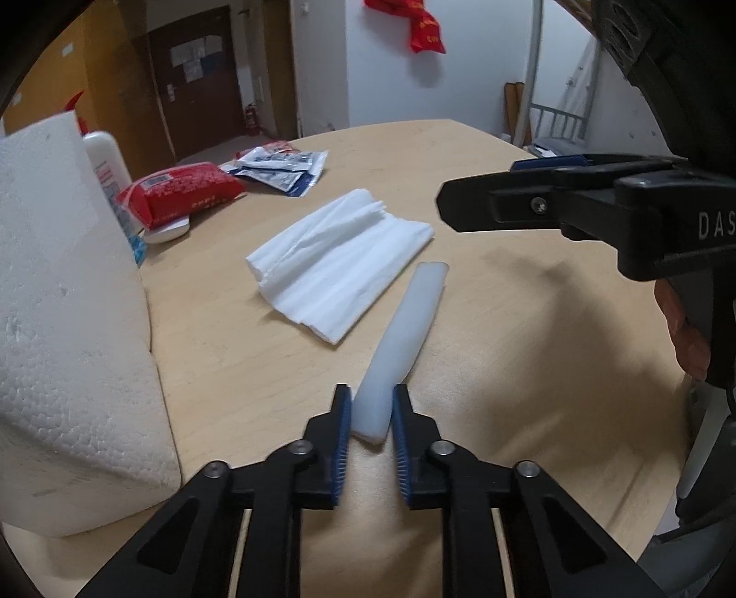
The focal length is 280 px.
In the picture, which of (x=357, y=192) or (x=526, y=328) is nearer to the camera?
(x=526, y=328)

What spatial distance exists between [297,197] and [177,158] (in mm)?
3890

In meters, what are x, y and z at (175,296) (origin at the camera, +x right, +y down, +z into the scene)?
(-0.143, -0.017, 0.172)

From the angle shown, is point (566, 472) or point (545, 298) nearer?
point (566, 472)

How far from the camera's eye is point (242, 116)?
2.682 meters

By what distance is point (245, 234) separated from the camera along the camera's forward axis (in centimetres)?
21.1

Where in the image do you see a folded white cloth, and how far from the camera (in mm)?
(341, 262), 173 mm

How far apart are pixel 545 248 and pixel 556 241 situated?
0.077 ft

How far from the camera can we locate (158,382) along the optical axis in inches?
5.04

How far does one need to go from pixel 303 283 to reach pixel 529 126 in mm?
2291

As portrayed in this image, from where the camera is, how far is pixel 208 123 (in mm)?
2497

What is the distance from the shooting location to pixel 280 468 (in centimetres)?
6.8

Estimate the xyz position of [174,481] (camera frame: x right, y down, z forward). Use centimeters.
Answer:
(-9.0, 7.4, 9.1)

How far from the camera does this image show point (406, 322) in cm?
14.3

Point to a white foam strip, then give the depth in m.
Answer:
[405, 336], 0.138 m

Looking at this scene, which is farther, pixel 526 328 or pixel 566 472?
pixel 526 328

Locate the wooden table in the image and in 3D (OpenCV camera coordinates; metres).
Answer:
(506, 368), at (0.073, 0.026, 0.137)

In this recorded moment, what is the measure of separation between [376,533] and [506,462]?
0.214ft

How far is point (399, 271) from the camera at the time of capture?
17.6cm

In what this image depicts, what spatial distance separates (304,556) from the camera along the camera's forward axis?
8.5 centimetres
